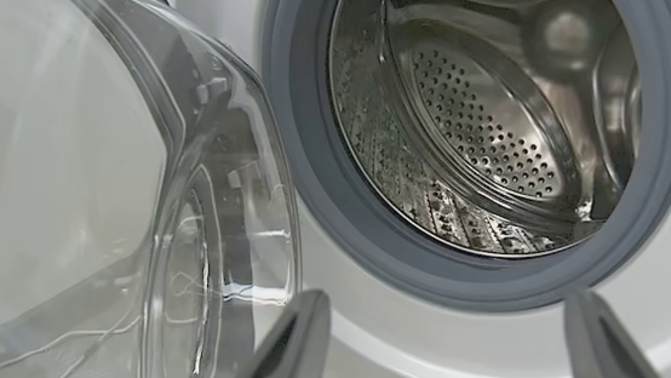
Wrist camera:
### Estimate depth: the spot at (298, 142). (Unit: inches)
21.5 inches

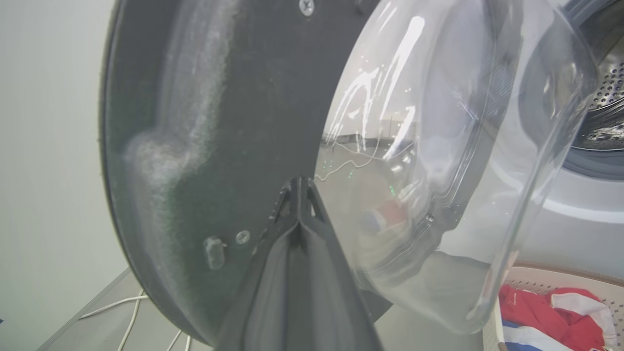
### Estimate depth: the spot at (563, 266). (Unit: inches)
18.8 inches

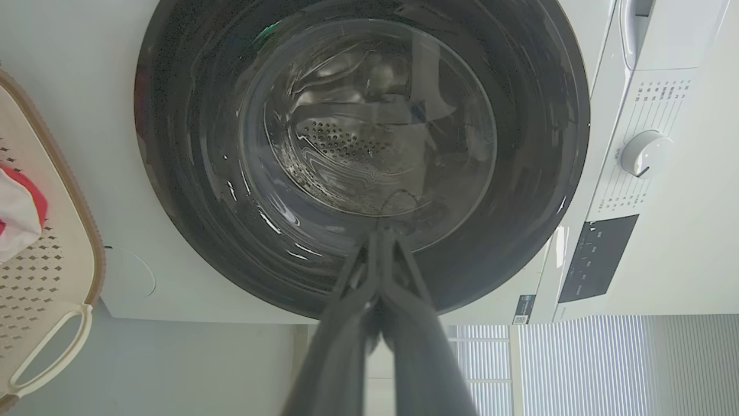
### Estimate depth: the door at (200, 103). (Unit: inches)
16.4 inches

